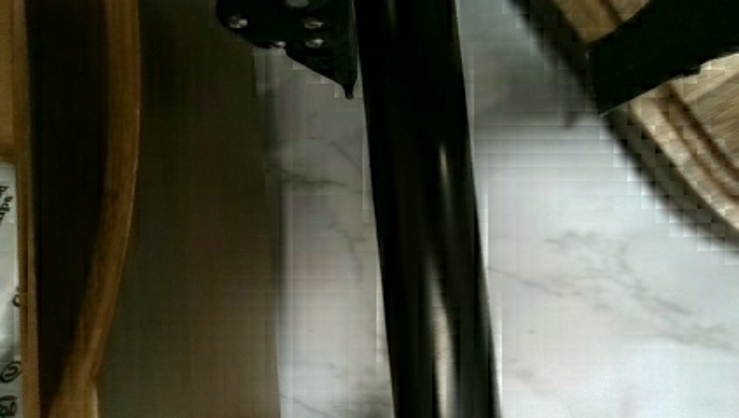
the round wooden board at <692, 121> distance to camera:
17.3 cm
